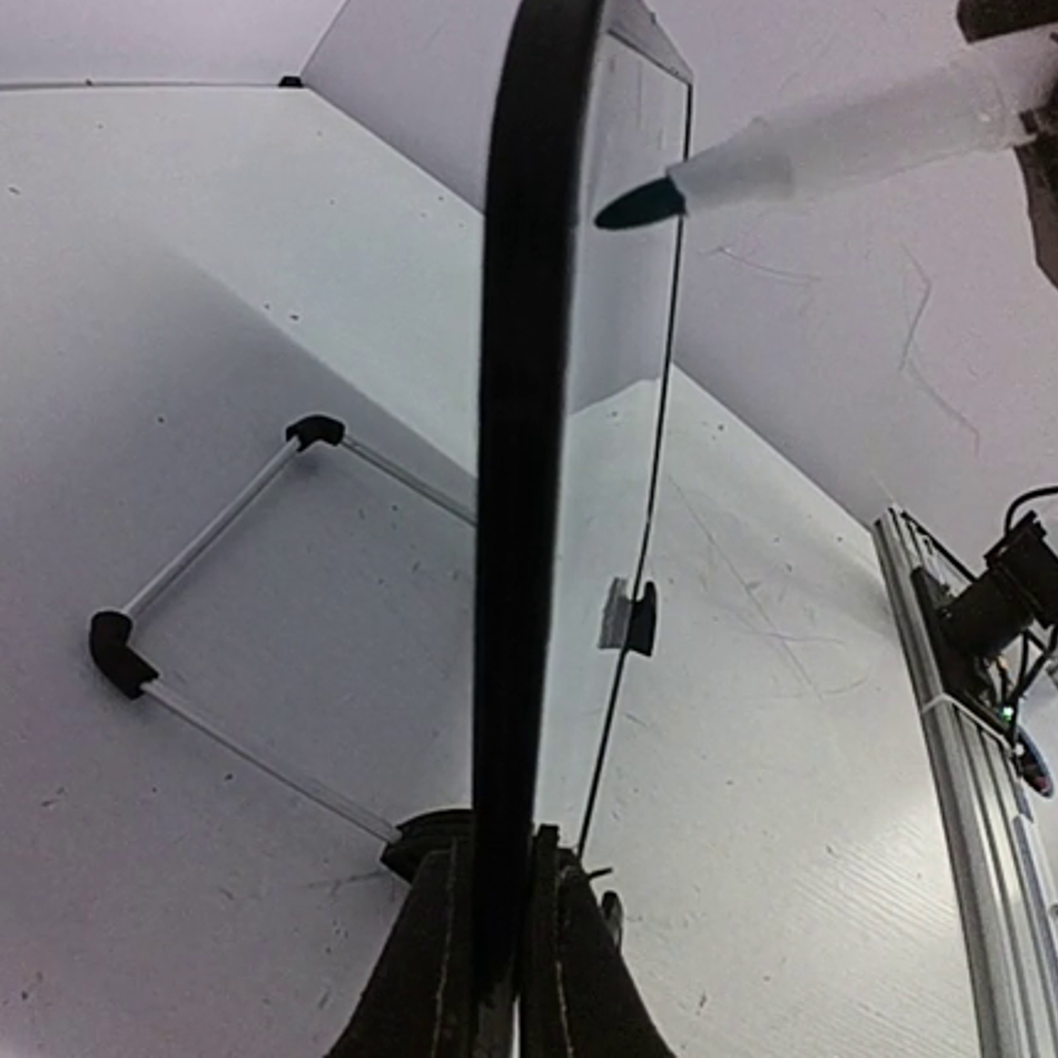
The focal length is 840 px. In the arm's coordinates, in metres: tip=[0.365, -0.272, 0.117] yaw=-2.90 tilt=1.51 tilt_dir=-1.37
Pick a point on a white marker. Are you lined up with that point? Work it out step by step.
White marker: at (824, 134)
Going straight down, the gripper lands: below the picture
Gap right in the picture ≈ -0.023 m
Gap up in the picture ≈ 0.011 m
Picture right, in the arm's axes = (cos(yaw), sin(yaw)) = (cos(-2.90), sin(-2.90)) = (-0.971, -0.239)
Picture up, in the arm's axes = (-sin(yaw), cos(yaw)) = (0.239, -0.971)
Move = gap right × picture right + gap up × picture up = -0.023 × (-0.971, -0.239) + 0.011 × (0.239, -0.971) = (0.025, -0.005) m
New position = tip + move = (0.365, -0.272) + (0.025, -0.005) = (0.390, -0.277) m
Length of the move = √(0.025² + (-0.005)²) = 0.025 m
Lined up (within 0.02 m)? 0.025 ≥ 0.02, so no
